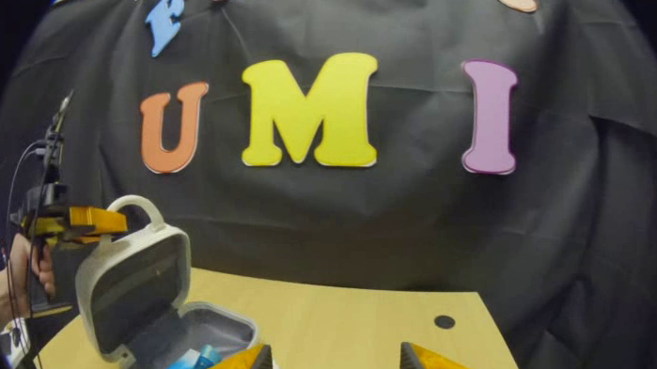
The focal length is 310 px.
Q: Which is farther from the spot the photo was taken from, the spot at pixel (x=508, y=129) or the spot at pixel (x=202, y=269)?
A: the spot at pixel (x=202, y=269)
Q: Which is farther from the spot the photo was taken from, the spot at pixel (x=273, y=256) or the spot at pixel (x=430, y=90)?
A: the spot at pixel (x=273, y=256)
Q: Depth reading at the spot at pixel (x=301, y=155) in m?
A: 0.851 m
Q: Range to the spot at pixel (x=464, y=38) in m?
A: 0.738 m
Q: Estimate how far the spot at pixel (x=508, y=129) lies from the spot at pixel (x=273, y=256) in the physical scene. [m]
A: 0.805 m
